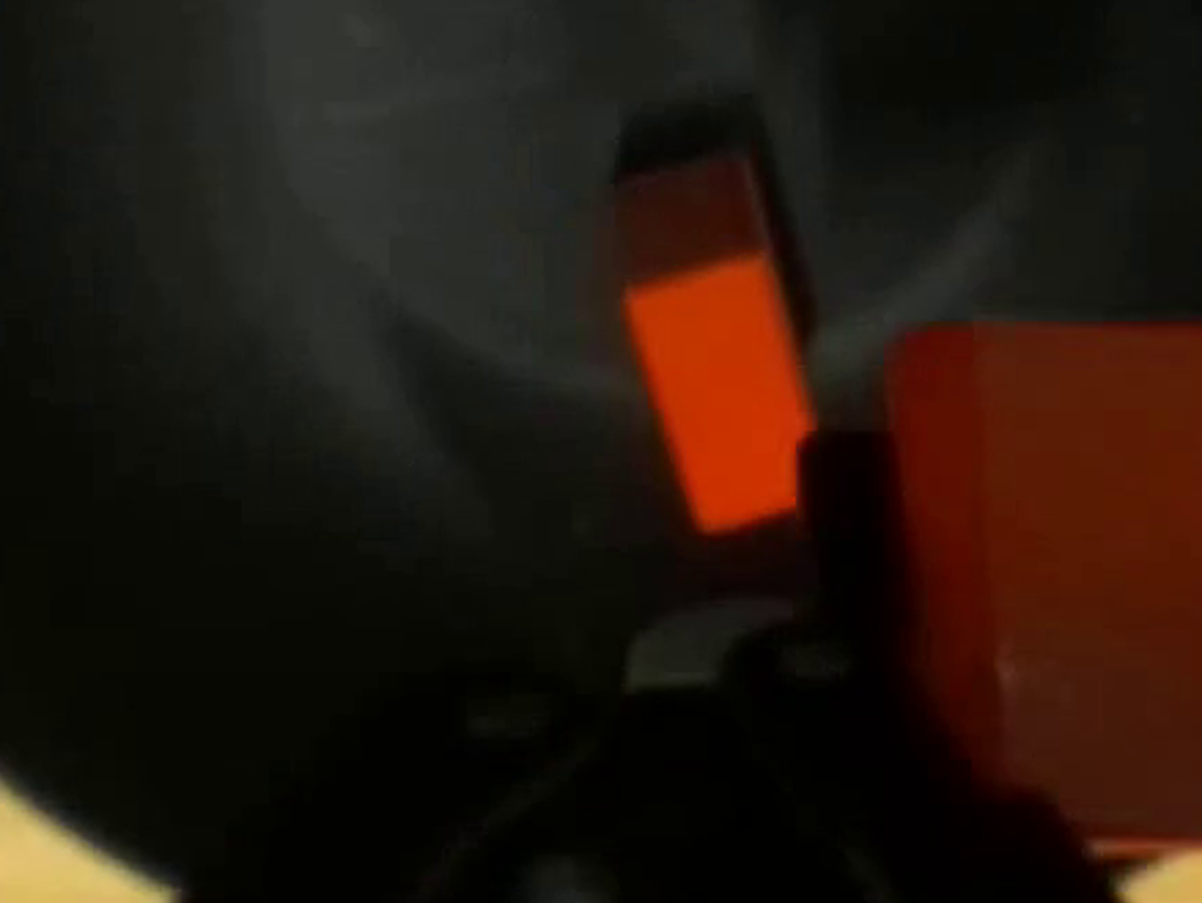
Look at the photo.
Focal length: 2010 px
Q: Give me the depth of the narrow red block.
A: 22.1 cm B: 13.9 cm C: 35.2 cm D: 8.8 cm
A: A: 22.1 cm
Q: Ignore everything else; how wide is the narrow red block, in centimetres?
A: 1.7 cm
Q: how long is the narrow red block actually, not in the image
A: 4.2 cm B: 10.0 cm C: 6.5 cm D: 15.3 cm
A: A: 4.2 cm
